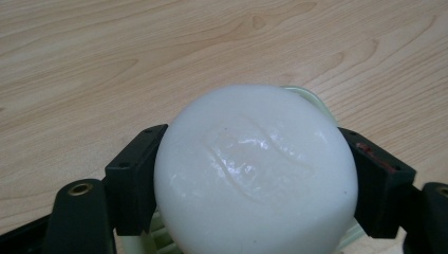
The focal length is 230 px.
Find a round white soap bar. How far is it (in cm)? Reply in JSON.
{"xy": [256, 182], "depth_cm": 6.5}
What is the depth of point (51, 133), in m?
0.153
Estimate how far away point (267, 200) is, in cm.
6.3
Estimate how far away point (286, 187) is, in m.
0.064
